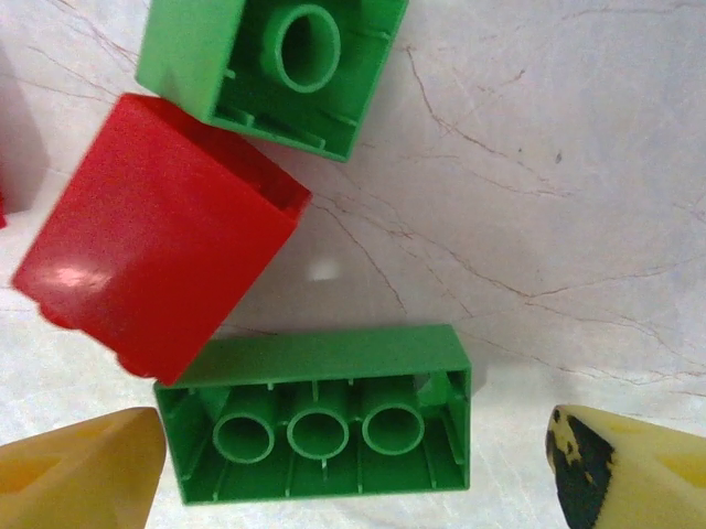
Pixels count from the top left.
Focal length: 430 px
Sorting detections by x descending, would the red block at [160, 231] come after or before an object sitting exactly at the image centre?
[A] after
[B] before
A
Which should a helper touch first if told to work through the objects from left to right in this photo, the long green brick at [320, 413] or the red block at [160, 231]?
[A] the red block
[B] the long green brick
A
